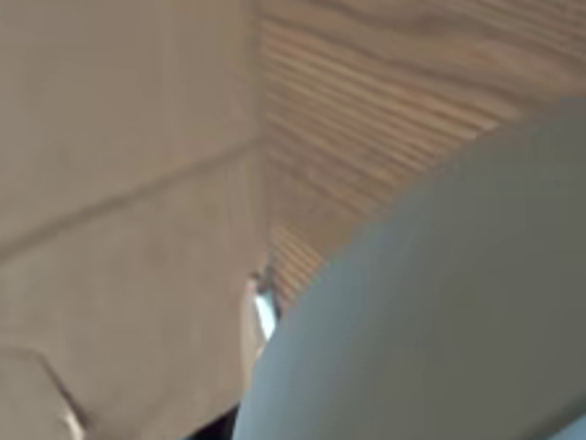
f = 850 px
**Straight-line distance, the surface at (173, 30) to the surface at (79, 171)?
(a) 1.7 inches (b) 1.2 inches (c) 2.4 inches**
(c) 2.4 inches

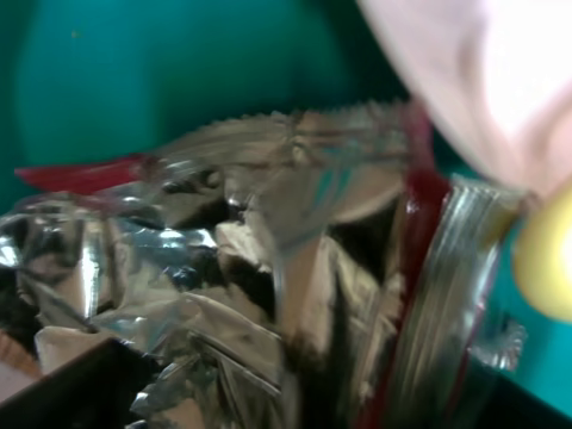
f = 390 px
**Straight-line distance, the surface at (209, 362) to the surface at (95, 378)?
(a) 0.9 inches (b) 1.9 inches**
(a) 0.9 inches

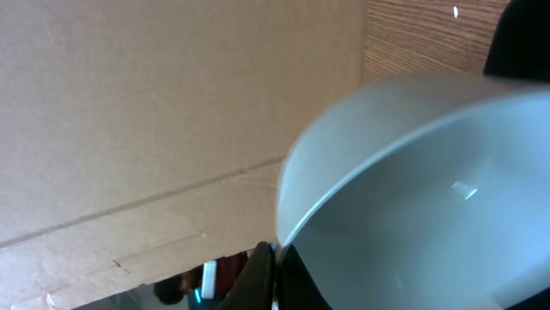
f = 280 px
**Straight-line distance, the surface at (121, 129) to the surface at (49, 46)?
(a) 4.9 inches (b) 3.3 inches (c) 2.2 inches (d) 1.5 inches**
(b) 3.3 inches

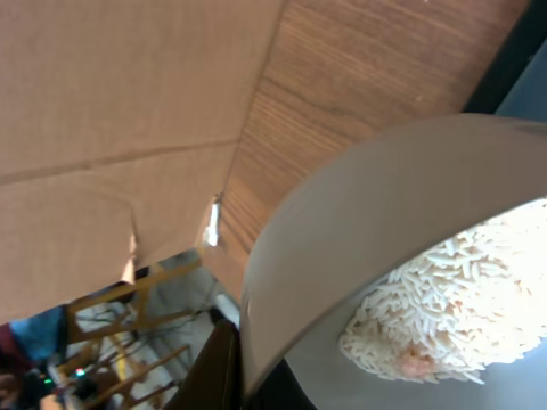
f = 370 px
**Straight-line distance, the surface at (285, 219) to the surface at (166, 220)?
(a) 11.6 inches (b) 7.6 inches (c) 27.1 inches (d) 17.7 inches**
(a) 11.6 inches

